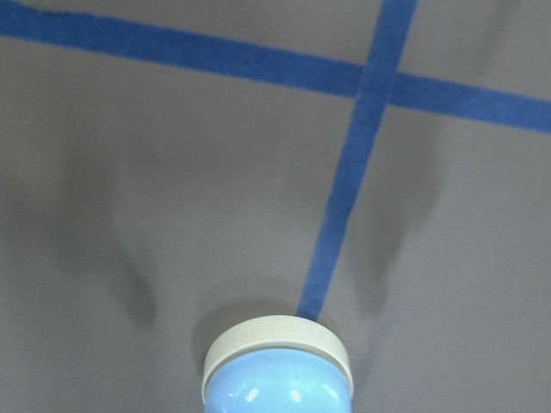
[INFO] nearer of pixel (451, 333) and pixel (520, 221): pixel (520, 221)
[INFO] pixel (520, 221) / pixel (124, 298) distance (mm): 153
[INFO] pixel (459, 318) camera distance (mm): 170
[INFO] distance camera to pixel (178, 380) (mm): 182
